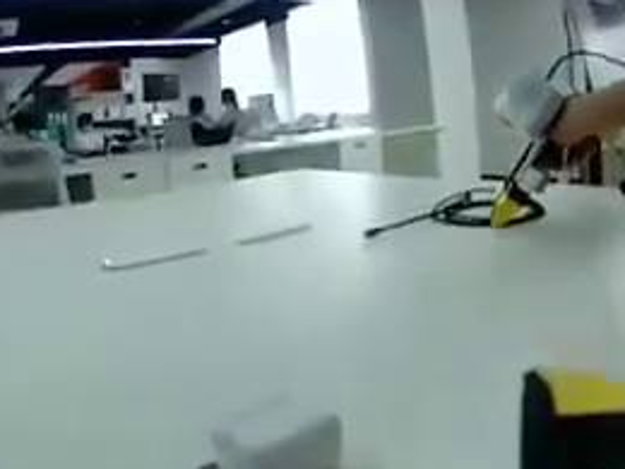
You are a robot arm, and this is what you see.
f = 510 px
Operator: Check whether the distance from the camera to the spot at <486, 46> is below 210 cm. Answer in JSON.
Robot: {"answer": false}
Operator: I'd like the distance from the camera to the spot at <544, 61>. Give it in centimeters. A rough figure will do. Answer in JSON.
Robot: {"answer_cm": 467}
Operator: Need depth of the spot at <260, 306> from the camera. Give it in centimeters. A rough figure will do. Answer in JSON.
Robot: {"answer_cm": 44}
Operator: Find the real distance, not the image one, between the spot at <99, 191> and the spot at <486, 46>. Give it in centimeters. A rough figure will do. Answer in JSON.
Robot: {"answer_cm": 454}
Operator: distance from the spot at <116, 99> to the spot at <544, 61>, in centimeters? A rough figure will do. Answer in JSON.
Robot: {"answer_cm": 496}
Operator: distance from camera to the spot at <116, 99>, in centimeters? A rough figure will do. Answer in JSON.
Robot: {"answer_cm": 566}
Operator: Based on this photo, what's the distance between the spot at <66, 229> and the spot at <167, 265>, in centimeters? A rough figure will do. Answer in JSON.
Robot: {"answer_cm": 35}
